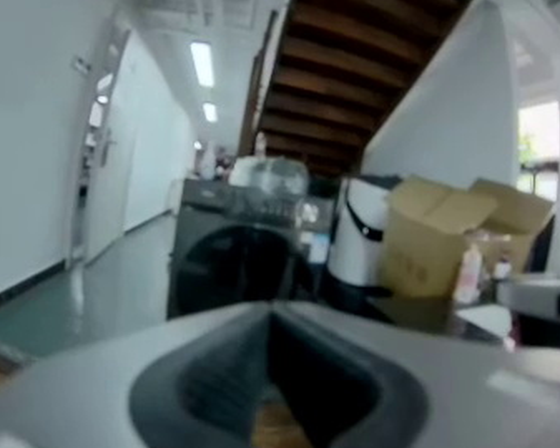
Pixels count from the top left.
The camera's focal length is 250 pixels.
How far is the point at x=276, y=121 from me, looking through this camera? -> ~231.3 centimeters
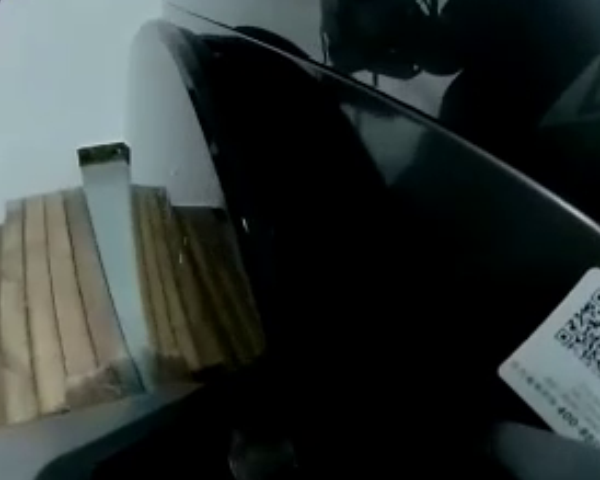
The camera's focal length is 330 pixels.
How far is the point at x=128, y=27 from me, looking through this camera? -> ~105.1 centimeters
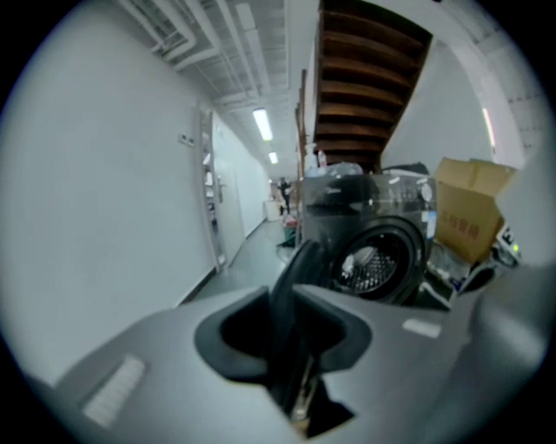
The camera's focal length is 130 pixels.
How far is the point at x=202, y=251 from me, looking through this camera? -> ~126.5 centimeters
